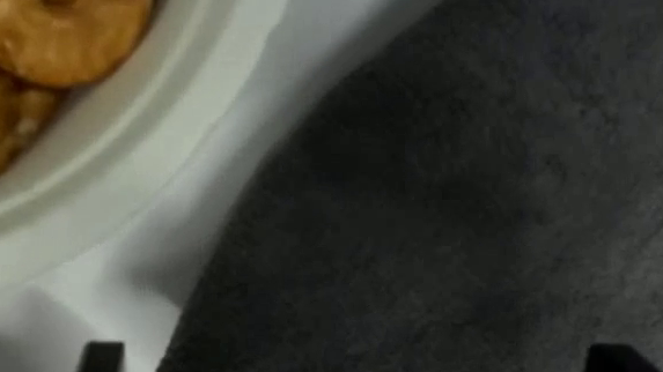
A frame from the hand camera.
Range to point [355, 36], in cm? Round it. Answer in JSON.
Answer:
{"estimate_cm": 20}
Is point [75, 121] less than 20cm away from where the picture was taken? Answer in JSON.
Answer:
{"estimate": true}
depth of point [505, 127]
[cm] Round it. Answer in JSON.
Answer:
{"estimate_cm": 19}
Between point [301, 242] and point [75, 121], what's the distance, in cm? Round it. Answer in JSON.
Answer:
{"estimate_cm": 5}
